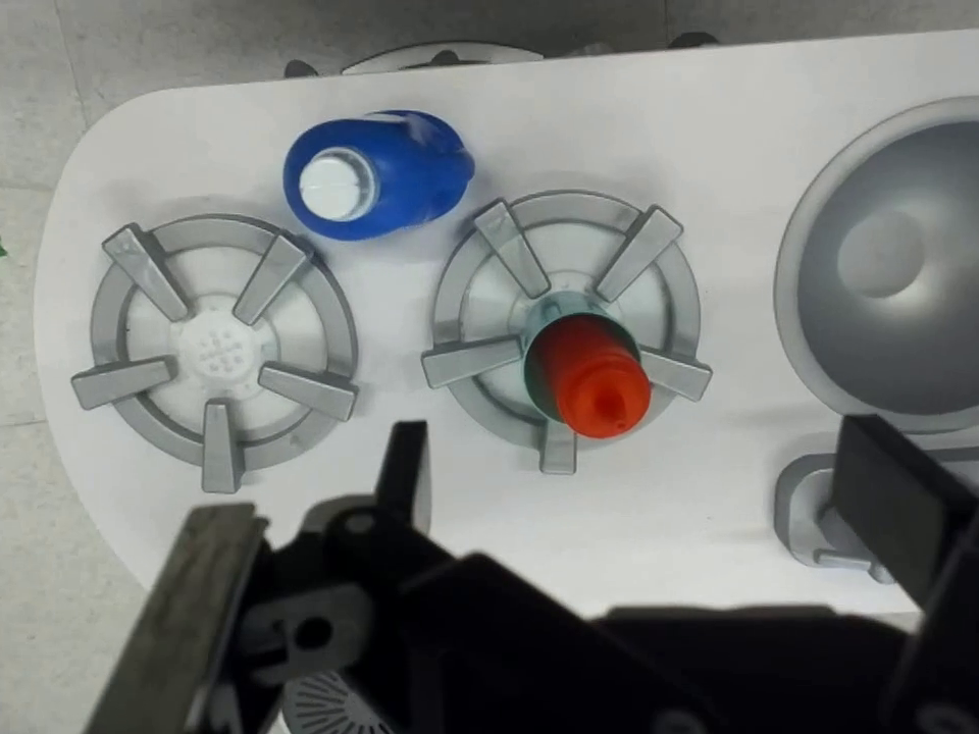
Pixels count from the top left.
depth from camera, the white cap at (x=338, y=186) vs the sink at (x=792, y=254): closer
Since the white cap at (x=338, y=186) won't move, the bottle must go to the left in the image to meet it.
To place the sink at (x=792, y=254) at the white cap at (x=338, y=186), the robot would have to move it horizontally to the left in the image.
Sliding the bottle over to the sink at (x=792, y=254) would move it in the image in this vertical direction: up.
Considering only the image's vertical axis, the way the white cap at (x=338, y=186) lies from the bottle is up.
